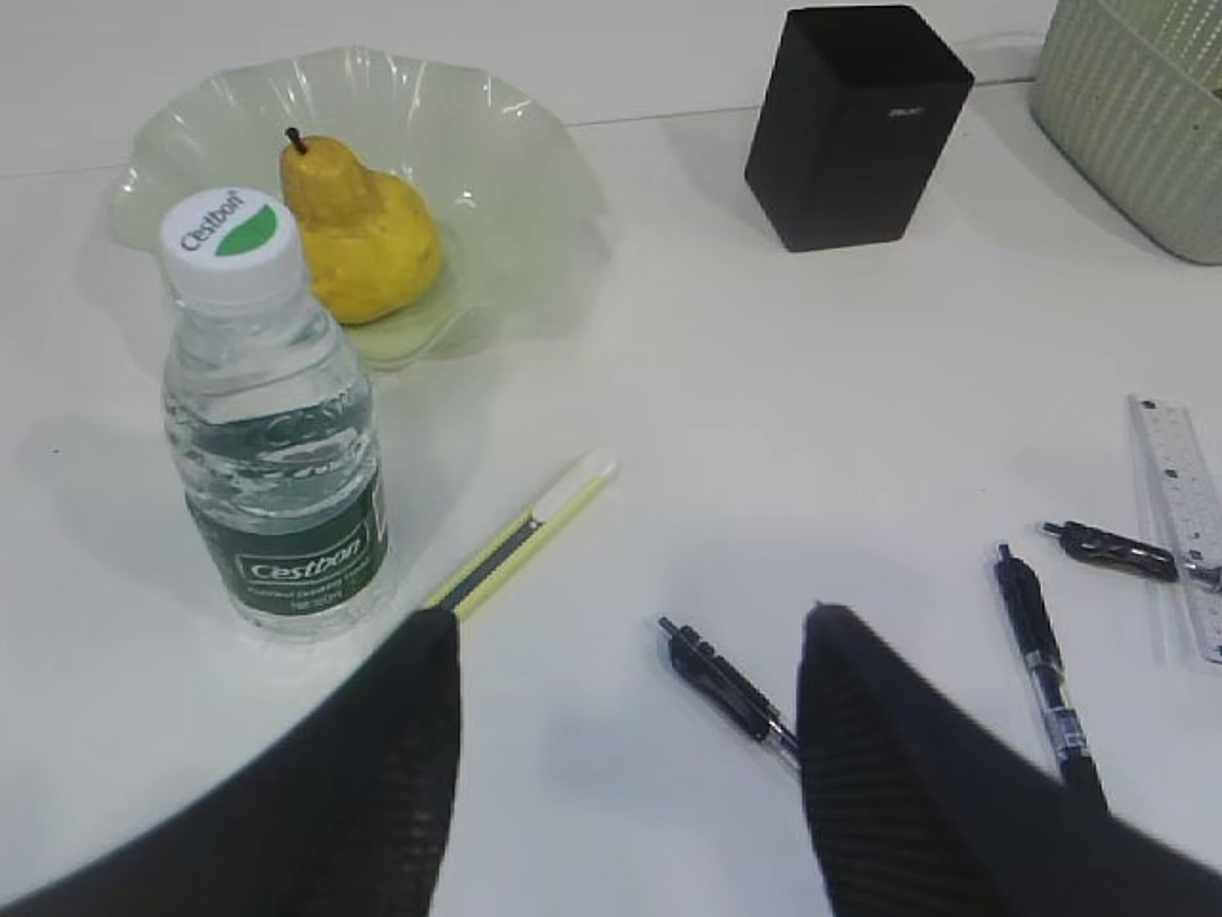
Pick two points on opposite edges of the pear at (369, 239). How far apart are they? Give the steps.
Real size ≈ 7.8 cm
Edges: (336, 139), (393, 312)
Size in pixels = √((393 - 336)² + (312 - 139)²) = 182 px
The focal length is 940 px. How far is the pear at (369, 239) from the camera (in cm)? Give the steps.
Depth = focal length × real size / size in pixels = 940 × 7.8 / 182 = 40.3 cm
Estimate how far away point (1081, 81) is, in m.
0.581
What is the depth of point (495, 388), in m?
0.441
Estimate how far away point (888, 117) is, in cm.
46.6
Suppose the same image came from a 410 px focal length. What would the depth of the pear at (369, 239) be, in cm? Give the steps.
Depth = focal length × real size / size in pixels = 410 × 7.8 / 182 = 17.6 cm
